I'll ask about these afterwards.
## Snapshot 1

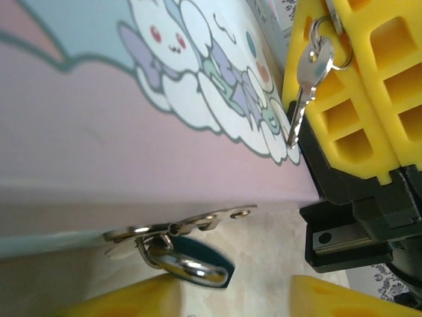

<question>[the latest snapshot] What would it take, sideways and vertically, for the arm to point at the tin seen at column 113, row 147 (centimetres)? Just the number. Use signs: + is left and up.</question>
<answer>1.5, 6.0</answer>
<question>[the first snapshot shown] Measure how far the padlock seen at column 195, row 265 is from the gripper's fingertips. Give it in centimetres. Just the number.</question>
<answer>2.1</answer>
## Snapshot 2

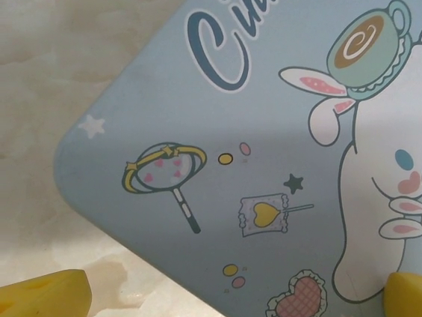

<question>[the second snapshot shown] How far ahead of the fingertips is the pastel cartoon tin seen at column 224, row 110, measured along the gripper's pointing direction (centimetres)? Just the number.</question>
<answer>1.5</answer>
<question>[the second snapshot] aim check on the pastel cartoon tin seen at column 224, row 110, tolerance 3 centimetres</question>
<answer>No.</answer>
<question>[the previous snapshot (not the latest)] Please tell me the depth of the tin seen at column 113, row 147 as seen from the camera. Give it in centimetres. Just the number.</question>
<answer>3.5</answer>
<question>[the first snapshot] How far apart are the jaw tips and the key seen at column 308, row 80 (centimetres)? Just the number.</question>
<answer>6.7</answer>
